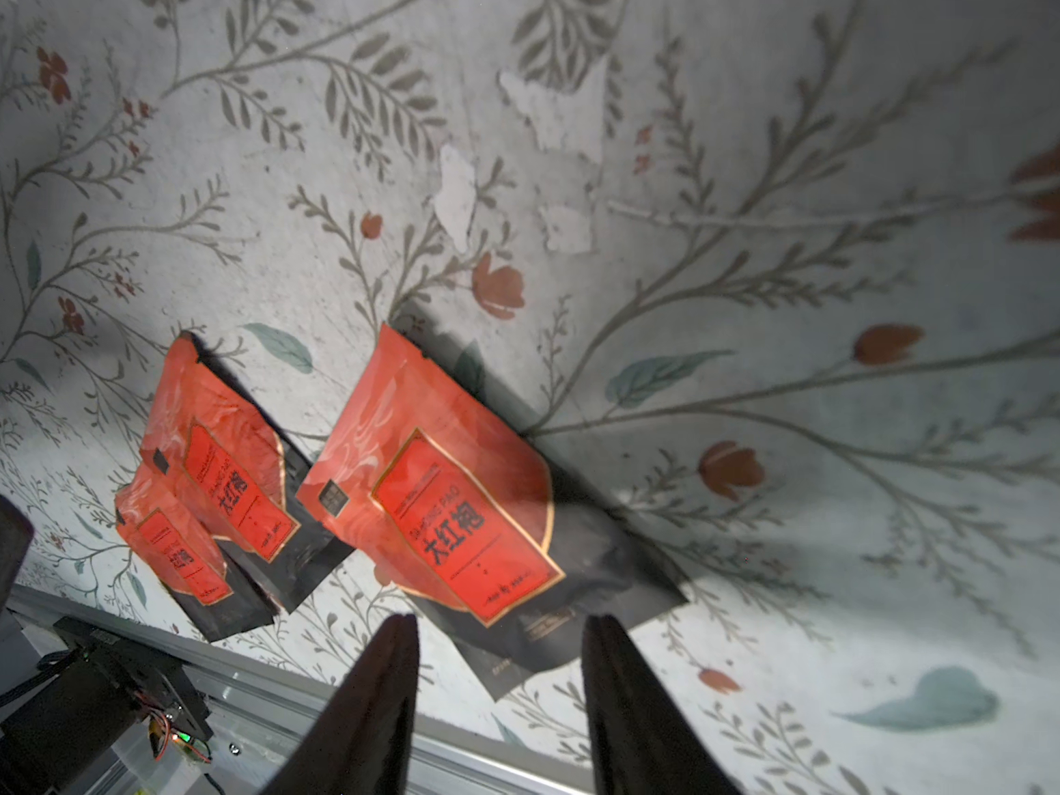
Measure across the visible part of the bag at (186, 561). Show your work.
Physical span ≈ 8.7 cm
Edges: (123, 488), (246, 630)
Apparent span = √((246 − 123)² + (630 − 488)²) = 188 px
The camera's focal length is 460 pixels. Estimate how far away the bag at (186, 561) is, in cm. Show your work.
Depth = focal length × physical span ÷ apparent span = 460 × 8.7 ÷ 188 = 21.3 cm
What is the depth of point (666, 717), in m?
0.065
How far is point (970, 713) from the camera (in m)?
0.089
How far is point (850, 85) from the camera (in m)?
0.062
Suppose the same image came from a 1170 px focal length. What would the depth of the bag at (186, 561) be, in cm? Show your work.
Depth = focal length × physical span ÷ apparent span = 1170 × 8.7 ÷ 188 = 54.1 cm
